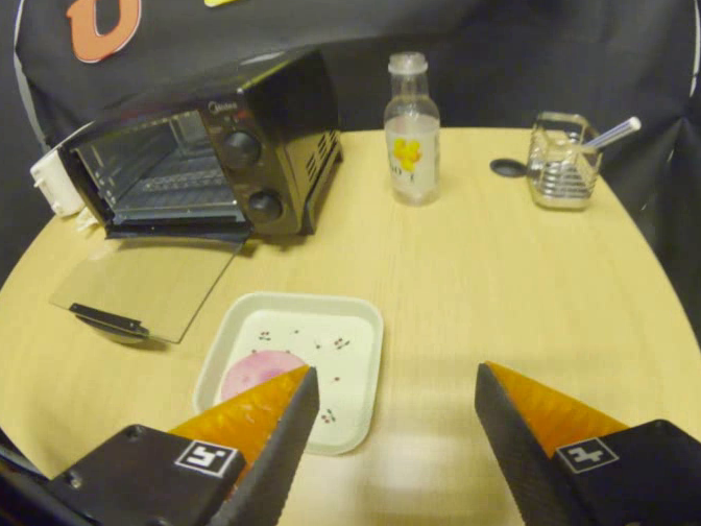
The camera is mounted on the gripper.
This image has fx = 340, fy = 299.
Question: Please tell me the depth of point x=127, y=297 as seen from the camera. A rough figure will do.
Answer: 36cm

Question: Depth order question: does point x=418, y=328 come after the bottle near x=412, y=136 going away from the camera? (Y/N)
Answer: N

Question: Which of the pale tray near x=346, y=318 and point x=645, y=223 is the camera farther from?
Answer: point x=645, y=223

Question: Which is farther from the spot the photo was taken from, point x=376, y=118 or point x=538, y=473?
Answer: point x=376, y=118

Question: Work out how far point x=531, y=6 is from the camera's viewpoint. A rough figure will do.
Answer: 35cm

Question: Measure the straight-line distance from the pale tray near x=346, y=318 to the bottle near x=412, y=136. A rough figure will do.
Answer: 22cm

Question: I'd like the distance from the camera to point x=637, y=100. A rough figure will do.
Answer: 42cm

